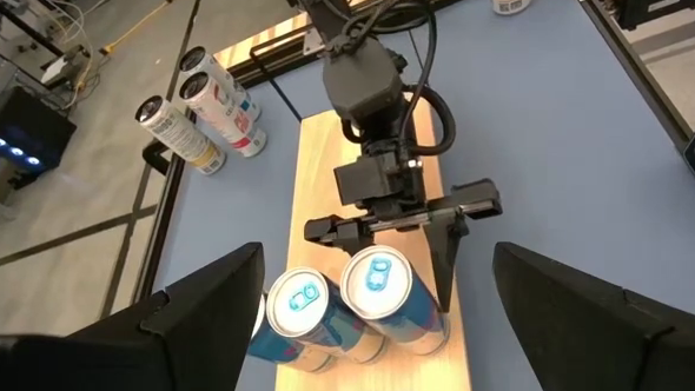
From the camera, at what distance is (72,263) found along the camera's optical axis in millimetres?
2173

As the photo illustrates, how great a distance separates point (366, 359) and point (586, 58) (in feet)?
1.487

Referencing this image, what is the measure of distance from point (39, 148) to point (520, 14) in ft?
11.379

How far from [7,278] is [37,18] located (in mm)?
2904

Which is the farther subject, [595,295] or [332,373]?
[332,373]

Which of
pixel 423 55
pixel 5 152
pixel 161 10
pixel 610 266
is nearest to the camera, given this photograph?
pixel 610 266

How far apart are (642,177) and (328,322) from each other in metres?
0.349

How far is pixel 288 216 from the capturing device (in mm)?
556

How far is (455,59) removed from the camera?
57.8 cm

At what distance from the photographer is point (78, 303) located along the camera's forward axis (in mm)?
1965

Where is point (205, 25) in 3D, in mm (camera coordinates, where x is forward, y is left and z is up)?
(3107, 1173, 1406)

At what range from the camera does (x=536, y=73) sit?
19.77 inches

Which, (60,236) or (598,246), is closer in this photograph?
(598,246)

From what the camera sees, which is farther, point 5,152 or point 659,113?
point 5,152

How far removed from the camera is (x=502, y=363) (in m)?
0.352

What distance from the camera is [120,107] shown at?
3.010m

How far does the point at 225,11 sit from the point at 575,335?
354.9cm

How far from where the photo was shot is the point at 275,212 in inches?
22.47

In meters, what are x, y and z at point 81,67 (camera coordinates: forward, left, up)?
(3.671, 2.611, 1.256)

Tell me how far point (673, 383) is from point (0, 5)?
4.665 meters

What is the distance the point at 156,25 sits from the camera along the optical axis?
11.972 ft

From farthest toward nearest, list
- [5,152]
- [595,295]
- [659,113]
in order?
1. [5,152]
2. [659,113]
3. [595,295]

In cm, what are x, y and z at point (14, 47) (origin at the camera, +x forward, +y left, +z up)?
(374.0, 334.0, 148.3)
